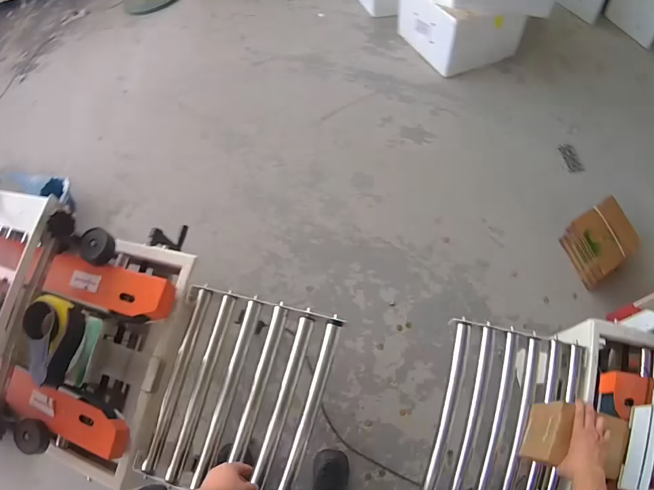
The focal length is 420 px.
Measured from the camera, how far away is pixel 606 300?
4.216 feet

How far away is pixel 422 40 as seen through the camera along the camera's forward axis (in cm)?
169.1

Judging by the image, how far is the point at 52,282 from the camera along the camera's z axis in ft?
2.344

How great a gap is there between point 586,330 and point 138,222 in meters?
1.446

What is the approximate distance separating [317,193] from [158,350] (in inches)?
35.39

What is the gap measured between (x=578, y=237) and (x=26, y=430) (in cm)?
167.3

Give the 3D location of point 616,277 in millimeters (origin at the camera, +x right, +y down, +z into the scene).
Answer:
(1081, 88, 1263)

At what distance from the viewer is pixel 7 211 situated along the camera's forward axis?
0.717 metres

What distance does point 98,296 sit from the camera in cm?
73.1

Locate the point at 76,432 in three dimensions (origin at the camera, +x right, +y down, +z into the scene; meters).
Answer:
(-0.459, 0.357, 0.626)

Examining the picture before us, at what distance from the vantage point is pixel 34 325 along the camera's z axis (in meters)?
0.589

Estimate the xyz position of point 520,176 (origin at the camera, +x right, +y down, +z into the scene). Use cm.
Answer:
(77.6, -27.4, 151.3)

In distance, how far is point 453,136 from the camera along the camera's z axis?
1562 mm

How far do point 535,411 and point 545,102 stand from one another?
1529 mm

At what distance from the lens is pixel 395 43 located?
1803mm

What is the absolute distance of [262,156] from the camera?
157.6 cm
